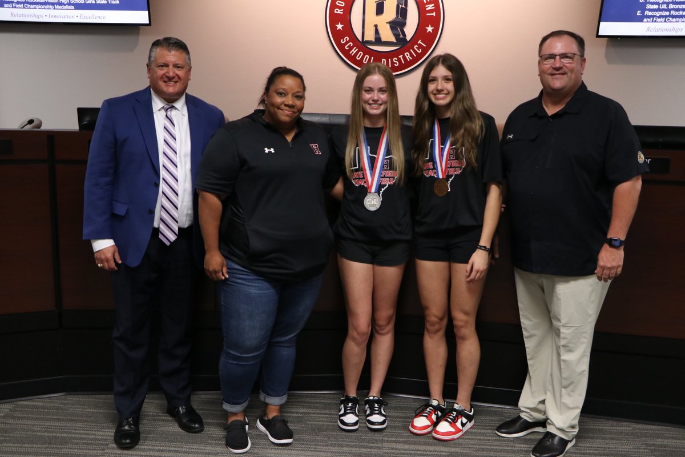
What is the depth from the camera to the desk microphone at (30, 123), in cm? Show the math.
Edges: (19, 125), (42, 125)
Physical span across the line of sight ~ 11.4 cm
Apparent span = 42 - 19 = 23 px
Focal length ~ 570 px
Distance from the camera = focal length * physical span / apparent span = 570 * 11.4 / 23 = 282.5 cm
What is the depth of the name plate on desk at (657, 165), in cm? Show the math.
Edges: (645, 163), (670, 163)
Physical span across the line of sight ~ 10.6 cm
Apparent span = 670 - 645 = 25 px
Distance from the camera = focal length * physical span / apparent span = 570 * 10.6 / 25 = 241.7 cm
